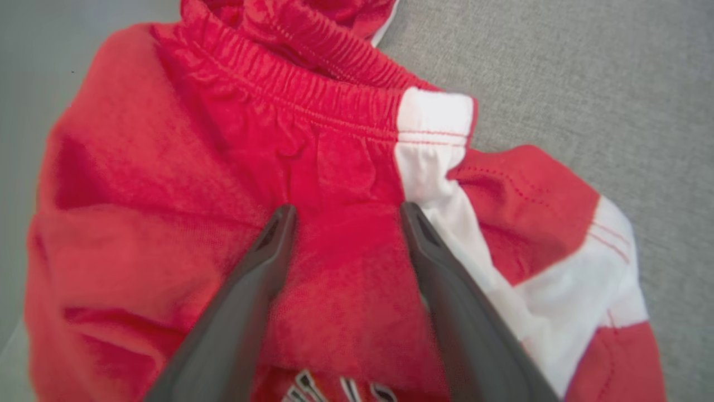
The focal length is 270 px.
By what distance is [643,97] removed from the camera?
9.2cm

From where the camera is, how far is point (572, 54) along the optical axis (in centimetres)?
9.9

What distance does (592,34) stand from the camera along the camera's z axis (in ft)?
0.32

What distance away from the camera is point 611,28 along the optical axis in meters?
0.10

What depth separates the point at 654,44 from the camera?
9.2 cm

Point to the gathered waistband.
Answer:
(312, 95)

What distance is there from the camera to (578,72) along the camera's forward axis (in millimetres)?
98

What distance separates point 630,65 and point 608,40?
1.2 cm

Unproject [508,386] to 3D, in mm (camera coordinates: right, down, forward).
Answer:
(28, 36, 50)

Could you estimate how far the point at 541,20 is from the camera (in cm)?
10.4

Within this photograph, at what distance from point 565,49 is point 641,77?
0.090 feet

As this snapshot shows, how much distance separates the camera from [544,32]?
0.10 meters

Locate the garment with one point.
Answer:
(168,168)

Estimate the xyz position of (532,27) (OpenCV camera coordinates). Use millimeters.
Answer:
(69, -67, 105)
